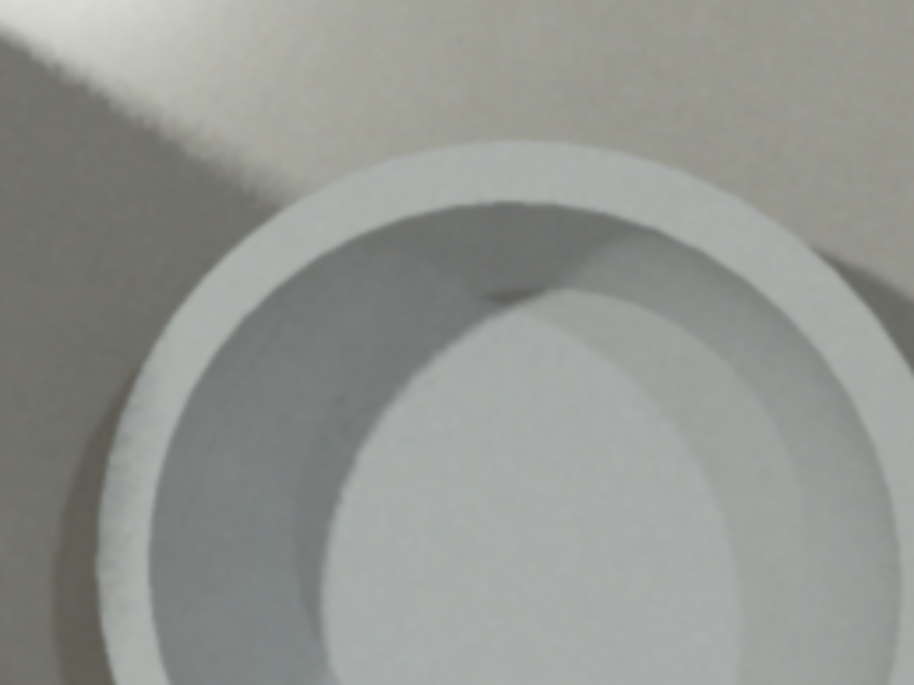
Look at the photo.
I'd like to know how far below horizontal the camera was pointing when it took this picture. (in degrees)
79
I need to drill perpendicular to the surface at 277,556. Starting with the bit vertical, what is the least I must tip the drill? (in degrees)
59
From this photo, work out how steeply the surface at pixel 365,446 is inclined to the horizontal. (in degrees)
0
